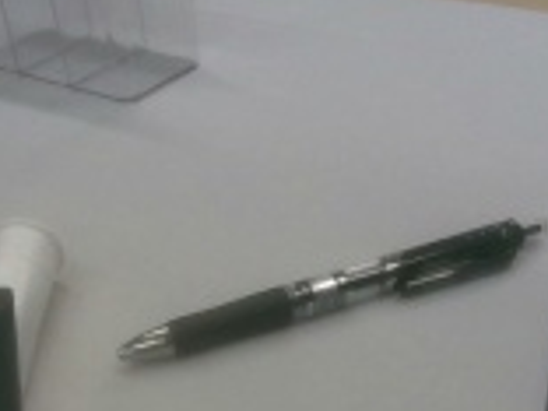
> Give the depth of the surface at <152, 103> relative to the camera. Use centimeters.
38.4 centimeters
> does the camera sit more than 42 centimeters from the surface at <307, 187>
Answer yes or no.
no
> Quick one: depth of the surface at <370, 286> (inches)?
9.7 inches
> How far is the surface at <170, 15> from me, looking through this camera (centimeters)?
35.7 centimeters
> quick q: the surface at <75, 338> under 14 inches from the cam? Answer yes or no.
yes
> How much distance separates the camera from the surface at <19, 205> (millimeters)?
307 millimeters
